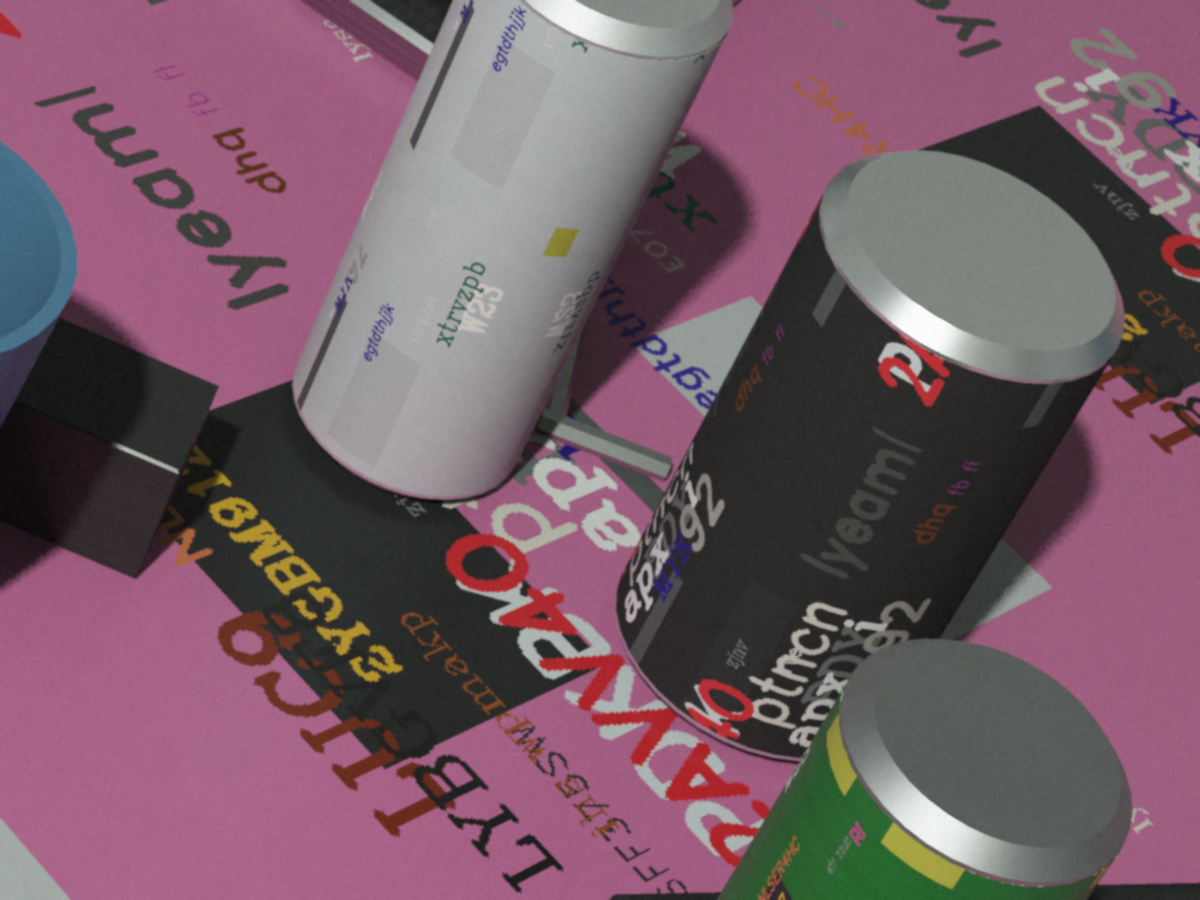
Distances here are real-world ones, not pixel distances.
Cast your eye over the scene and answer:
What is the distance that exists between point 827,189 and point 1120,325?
0.064 m

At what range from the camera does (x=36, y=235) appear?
690 millimetres

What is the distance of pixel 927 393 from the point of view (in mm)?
739

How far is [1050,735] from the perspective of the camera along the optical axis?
63.9cm

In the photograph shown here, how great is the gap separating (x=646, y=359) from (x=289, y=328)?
0.090 meters

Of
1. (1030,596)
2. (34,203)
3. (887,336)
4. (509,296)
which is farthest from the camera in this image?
(1030,596)

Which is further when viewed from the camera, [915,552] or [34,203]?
[915,552]

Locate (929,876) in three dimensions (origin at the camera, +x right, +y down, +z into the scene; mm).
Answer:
(53, 69, 618)

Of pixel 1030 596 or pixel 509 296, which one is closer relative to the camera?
pixel 509 296

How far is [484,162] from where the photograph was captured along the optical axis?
76.8 centimetres

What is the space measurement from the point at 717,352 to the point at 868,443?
0.523 ft

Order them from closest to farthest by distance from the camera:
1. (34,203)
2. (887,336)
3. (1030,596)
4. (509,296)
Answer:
(34,203) < (887,336) < (509,296) < (1030,596)

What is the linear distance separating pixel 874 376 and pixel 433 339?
103 millimetres

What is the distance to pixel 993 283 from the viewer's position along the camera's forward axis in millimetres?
749

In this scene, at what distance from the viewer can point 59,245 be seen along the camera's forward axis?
682mm

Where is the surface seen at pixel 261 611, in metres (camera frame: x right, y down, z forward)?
(-0.070, 0.033, 0.788)

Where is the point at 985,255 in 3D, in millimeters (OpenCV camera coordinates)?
(76, -38, 755)

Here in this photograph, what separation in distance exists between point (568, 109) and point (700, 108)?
0.739 ft

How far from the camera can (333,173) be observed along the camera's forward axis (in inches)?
35.50

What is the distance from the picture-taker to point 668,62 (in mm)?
751

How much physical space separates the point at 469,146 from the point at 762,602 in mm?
110

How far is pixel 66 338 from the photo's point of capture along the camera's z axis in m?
0.777

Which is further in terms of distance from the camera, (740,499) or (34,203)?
(740,499)
